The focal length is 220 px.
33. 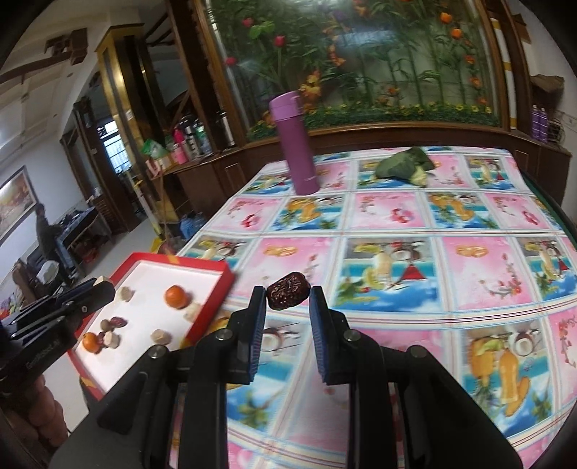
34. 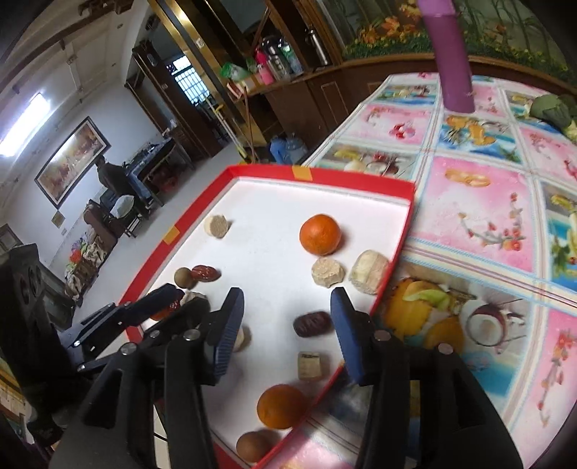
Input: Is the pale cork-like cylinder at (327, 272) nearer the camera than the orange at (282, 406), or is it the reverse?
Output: It's the orange.
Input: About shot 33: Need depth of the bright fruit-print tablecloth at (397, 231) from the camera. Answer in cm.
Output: Close to 30.2 cm.
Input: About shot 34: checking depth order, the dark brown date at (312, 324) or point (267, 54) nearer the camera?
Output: The dark brown date at (312, 324), by the look of it.
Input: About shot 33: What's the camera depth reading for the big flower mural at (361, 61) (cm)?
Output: It's roughly 90.7 cm from the lens.
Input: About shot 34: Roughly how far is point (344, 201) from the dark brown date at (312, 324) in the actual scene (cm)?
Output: That's roughly 12.3 cm.
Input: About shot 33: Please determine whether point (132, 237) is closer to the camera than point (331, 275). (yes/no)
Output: no
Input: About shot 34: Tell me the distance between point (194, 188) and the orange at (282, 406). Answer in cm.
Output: Around 304.4 cm.
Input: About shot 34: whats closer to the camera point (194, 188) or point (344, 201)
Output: Should be point (344, 201).
